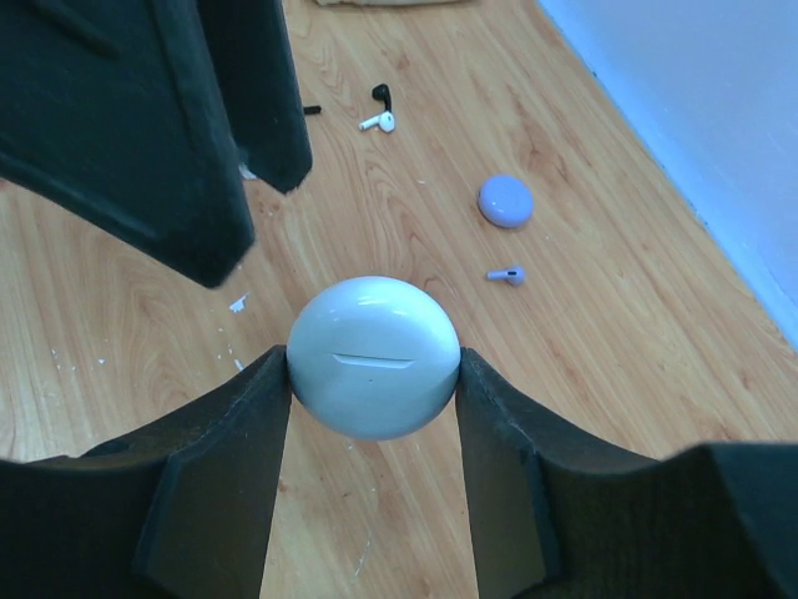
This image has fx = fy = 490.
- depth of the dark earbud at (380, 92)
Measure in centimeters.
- 44.3 centimeters.
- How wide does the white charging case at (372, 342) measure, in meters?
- 0.047 meters.
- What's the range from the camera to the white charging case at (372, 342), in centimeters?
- 12.6 centimeters.
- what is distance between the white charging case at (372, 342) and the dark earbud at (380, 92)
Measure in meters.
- 0.374 meters.
